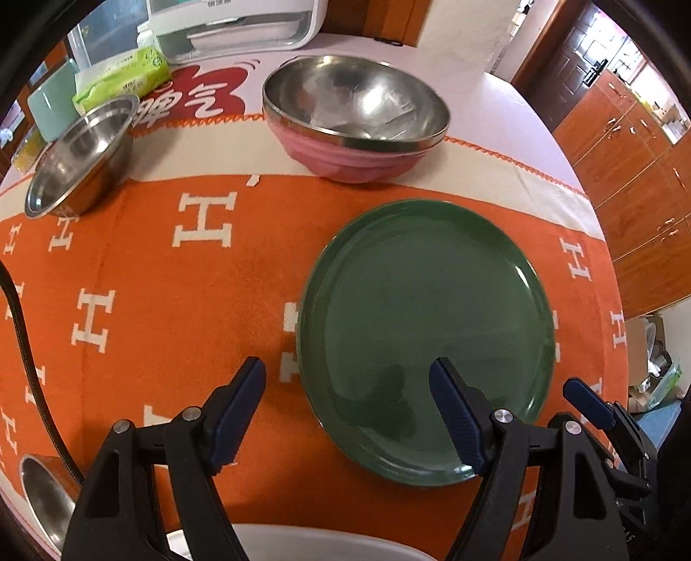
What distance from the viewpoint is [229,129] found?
188mm

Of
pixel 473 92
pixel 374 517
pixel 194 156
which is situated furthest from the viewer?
pixel 473 92

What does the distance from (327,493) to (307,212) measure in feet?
0.58

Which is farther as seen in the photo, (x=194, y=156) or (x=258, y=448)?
(x=194, y=156)

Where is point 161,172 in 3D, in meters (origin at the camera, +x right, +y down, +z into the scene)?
(-0.152, -0.101, 0.166)

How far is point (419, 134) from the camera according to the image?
0.14 m

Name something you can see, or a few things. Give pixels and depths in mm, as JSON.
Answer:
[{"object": "green plate", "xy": [426, 341], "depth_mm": 147}, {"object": "pink ribbed bowl", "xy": [350, 160], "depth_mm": 127}, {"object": "wide steel bowl", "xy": [354, 99], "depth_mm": 157}, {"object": "fuzzy orange blanket", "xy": [172, 302], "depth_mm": 140}]

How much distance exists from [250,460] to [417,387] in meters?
0.10

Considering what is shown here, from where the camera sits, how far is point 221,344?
13.8cm

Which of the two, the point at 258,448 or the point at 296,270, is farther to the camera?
the point at 296,270

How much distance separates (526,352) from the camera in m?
0.15

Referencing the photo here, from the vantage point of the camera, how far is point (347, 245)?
0.15 m

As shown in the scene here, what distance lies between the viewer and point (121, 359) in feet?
0.40

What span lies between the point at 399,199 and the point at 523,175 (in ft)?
0.57

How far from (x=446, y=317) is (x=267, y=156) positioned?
17.4 cm

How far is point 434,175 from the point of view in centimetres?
19.7

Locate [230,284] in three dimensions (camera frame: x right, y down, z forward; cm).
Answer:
(-6.7, -0.5, 14.9)

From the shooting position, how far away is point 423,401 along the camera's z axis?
5.40 inches
